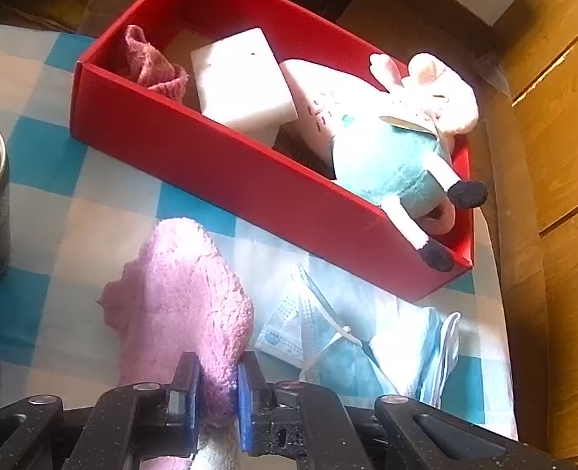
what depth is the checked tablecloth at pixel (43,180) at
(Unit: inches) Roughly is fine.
11 in
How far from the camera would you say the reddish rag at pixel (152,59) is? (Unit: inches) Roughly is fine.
11 in
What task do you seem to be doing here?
I seem to be handling the pink cloth, perhaps to tidy things into the red box.
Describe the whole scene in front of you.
An open red box holding a plush toy, a white block and a crumpled reddish cloth sits on a blue and white checked surface. In front of it are a fuzzy pink cloth near my black gripper and a crumpled light blue and white item. Brown wooden furniture is visible on the right.
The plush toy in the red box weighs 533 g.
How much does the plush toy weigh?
533 g
